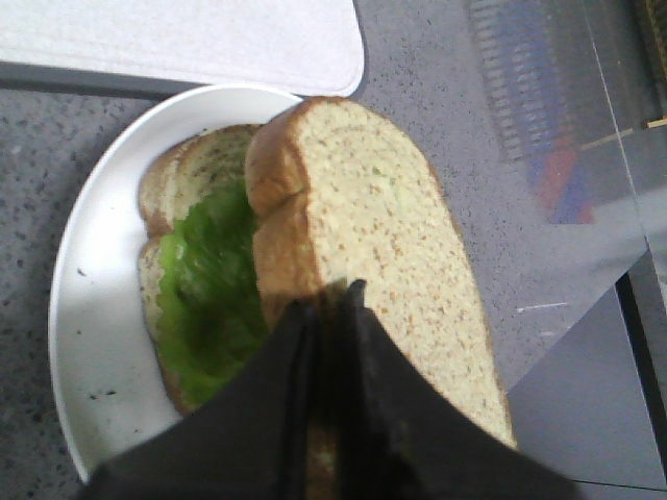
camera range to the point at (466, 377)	18.5cm.
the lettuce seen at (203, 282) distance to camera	16.3cm.
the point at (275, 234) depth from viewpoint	13.1cm.
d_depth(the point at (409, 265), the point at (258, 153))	2.5cm.
